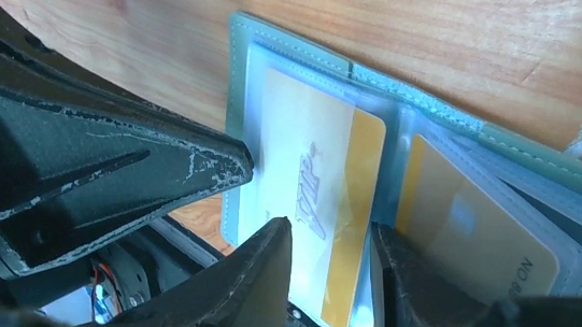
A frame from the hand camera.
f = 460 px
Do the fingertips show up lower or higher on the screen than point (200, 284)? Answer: Higher.
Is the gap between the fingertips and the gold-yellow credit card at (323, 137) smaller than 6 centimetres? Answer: Yes.
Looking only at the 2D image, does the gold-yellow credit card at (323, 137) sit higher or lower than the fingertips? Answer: Higher.
